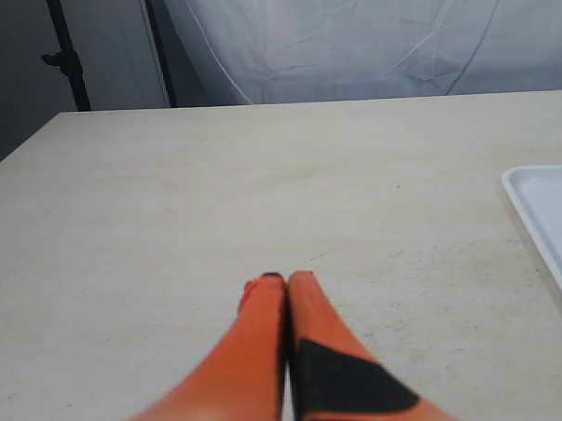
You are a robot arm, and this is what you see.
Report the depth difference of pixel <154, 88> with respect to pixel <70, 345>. 0.623 m
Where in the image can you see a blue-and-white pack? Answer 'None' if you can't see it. None
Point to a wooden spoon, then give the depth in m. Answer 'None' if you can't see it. None
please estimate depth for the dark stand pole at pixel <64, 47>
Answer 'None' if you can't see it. 0.740 m
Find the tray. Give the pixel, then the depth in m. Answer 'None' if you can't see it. <543, 202>, 0.452 m
